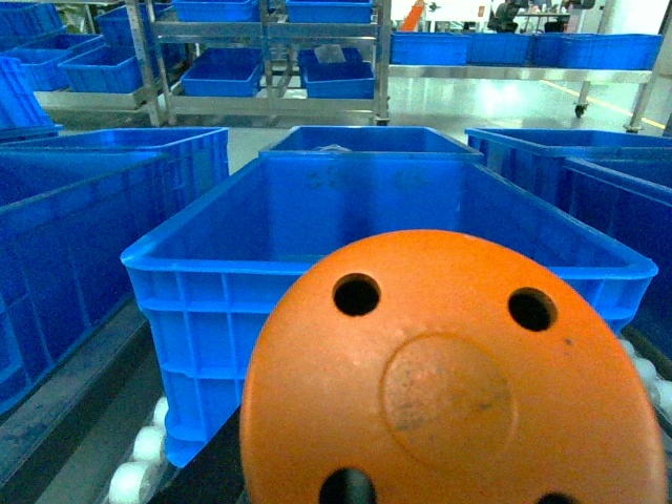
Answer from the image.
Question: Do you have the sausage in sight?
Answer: no

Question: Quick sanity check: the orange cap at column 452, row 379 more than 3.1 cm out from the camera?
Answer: yes

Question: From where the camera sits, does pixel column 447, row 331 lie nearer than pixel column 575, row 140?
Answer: yes

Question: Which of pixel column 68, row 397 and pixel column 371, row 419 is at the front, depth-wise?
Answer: pixel column 371, row 419

